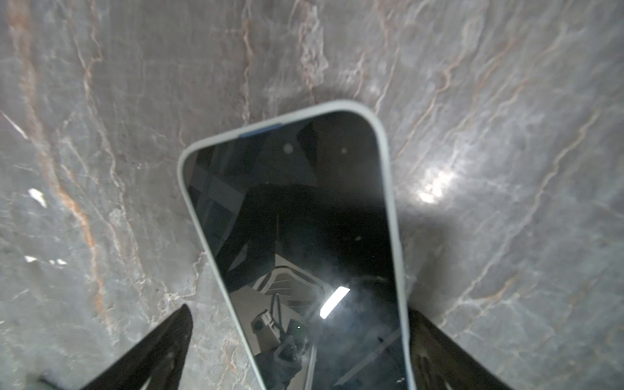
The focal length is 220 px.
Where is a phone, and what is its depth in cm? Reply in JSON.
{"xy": [287, 184], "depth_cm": 8.0}
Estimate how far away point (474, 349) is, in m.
0.09
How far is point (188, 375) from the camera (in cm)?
14.0
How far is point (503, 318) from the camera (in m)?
0.09
